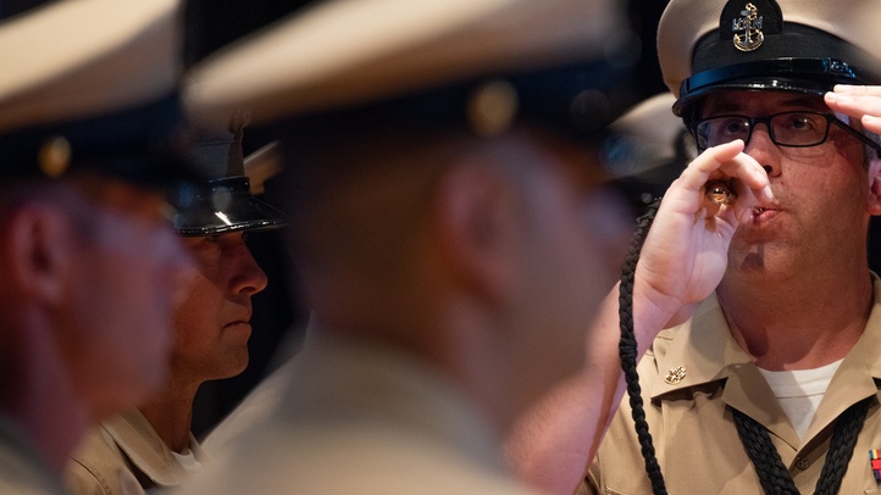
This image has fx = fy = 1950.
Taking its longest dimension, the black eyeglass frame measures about 0.13 meters.
